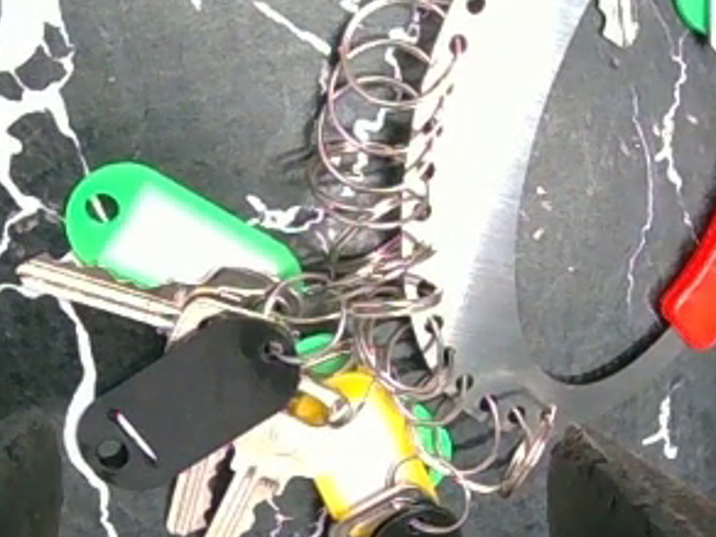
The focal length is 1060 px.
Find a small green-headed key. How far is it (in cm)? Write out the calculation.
Position in the image: (167, 231)
Edge pixels: (69, 195), (251, 273)
Apparent span = √((251 - 69)² + (273 - 195)²) = 198 px
Physical span ≈ 3.7 cm
Distance from the camera = focal length × physical span / apparent span = 1060 × 3.7 / 198 = 19.8 cm
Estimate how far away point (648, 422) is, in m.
0.245
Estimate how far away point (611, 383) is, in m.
0.236
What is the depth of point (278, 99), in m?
0.201
